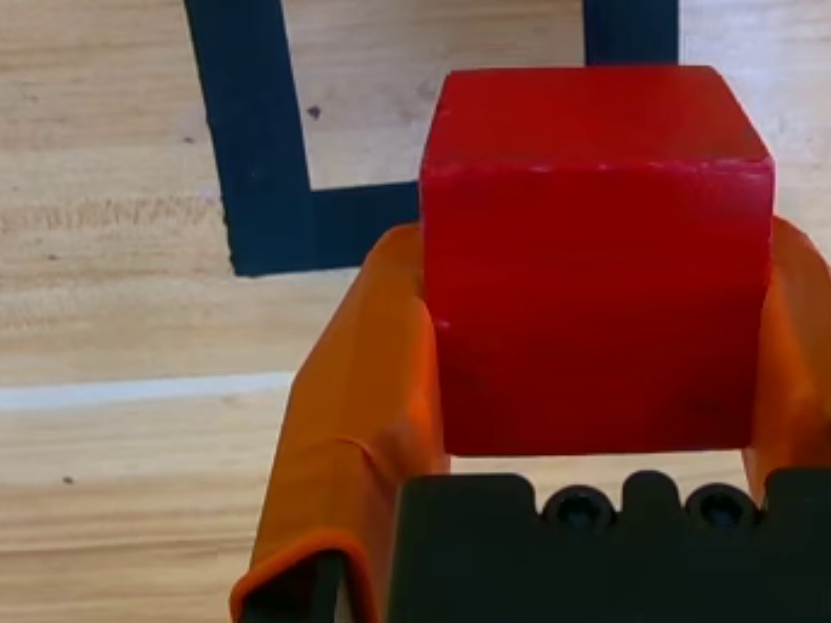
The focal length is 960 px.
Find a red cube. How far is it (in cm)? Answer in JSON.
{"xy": [594, 197], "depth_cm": 10.5}
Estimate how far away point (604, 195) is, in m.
0.105
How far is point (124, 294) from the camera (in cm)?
22.2
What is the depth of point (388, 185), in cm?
21.2
